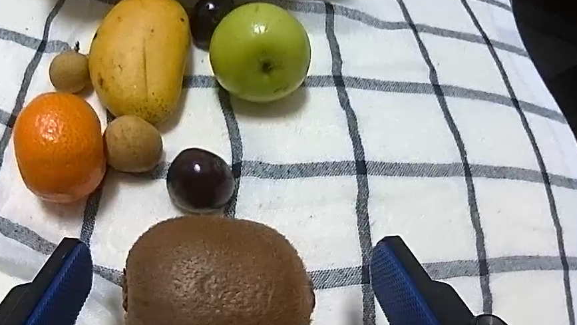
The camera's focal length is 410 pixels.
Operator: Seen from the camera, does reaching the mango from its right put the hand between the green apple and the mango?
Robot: yes
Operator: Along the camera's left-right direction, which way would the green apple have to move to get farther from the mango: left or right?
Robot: right
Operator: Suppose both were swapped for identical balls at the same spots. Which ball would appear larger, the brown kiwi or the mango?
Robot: the brown kiwi
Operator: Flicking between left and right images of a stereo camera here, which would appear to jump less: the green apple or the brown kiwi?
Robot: the green apple
